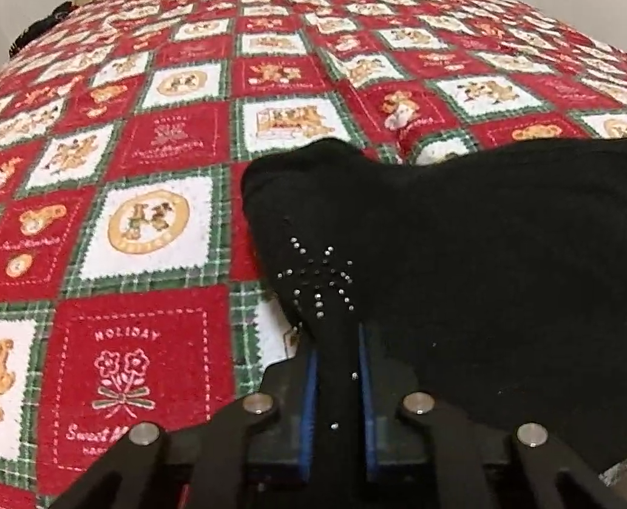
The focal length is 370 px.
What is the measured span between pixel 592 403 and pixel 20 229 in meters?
0.31

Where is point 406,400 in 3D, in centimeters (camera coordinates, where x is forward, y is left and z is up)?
(7.3, -1.9, -3.1)

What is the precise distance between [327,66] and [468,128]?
15.5cm

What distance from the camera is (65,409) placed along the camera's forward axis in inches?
4.84

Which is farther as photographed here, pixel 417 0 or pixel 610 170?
pixel 417 0

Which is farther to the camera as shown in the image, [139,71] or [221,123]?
[139,71]

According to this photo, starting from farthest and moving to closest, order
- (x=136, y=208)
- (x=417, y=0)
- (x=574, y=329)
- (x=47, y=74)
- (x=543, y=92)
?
1. (x=417, y=0)
2. (x=47, y=74)
3. (x=543, y=92)
4. (x=136, y=208)
5. (x=574, y=329)

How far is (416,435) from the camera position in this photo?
67mm

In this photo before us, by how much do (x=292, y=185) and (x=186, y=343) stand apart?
0.262ft

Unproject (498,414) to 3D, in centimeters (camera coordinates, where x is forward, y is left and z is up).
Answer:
(10.0, -5.8, -5.2)

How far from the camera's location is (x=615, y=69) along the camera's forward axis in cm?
41.4

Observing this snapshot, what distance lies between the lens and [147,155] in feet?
0.79

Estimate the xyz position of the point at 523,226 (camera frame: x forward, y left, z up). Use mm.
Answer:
(128, -81, 10)

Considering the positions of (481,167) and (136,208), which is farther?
(136,208)

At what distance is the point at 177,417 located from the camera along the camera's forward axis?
0.13 metres

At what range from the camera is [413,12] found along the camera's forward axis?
52.4 cm

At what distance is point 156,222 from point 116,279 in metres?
0.04

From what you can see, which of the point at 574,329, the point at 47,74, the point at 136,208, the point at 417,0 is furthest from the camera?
the point at 417,0

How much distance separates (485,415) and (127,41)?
60.1cm

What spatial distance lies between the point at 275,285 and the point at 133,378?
7.3 centimetres

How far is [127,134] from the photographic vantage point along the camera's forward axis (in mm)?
260

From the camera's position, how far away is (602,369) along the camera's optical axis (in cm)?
9.5

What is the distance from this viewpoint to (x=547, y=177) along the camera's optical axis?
13.6cm
